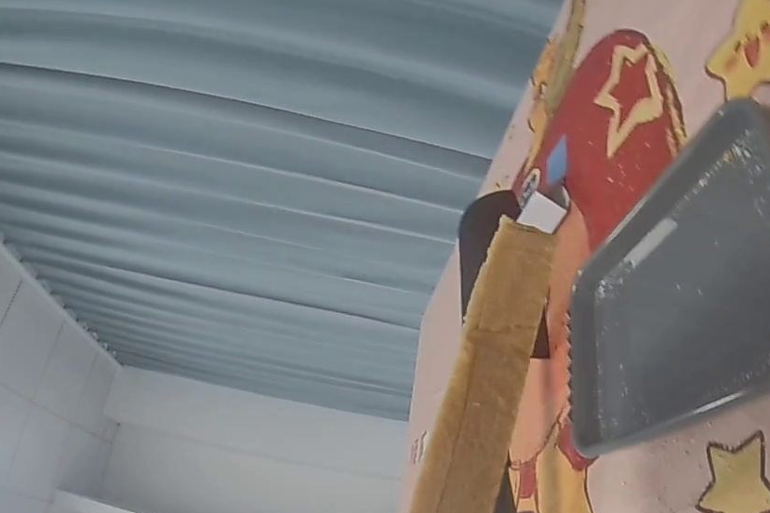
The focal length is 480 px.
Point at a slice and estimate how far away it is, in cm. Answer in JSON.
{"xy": [482, 401], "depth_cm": 8.4}
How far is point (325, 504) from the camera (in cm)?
359.5
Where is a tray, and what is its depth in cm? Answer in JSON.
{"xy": [704, 284], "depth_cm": 17.6}
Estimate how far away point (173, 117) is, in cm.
123.3
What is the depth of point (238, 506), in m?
3.443
